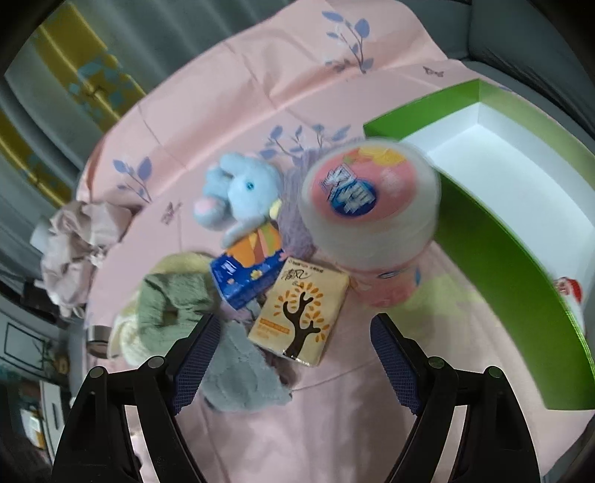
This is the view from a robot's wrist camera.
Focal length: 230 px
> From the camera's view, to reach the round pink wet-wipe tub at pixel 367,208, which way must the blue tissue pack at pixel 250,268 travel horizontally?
Right
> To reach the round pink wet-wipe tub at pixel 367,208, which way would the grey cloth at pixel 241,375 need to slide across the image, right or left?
Right
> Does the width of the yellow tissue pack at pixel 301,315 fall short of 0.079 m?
Yes
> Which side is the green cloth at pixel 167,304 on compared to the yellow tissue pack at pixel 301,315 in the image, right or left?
Left
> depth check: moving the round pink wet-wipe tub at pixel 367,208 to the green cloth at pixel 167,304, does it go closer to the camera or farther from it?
Farther
